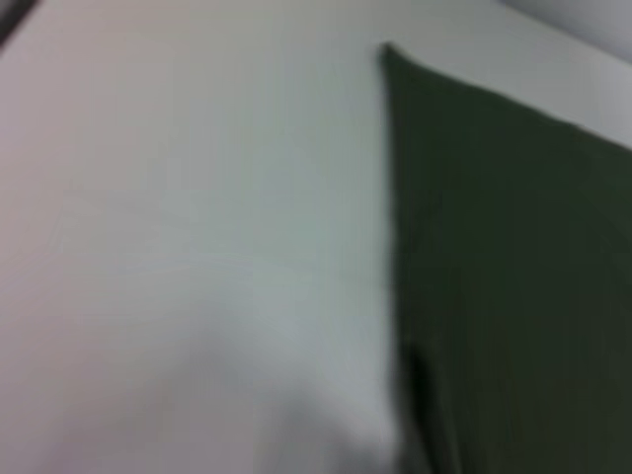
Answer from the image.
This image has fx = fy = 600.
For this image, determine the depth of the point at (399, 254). 41.1 centimeters
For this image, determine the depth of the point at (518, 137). 58.0 centimeters
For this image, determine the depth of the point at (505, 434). 34.4 centimeters
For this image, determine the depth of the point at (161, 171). 37.1 centimeters
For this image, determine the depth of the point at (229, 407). 29.2 centimeters
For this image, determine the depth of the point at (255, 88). 46.6 centimeters
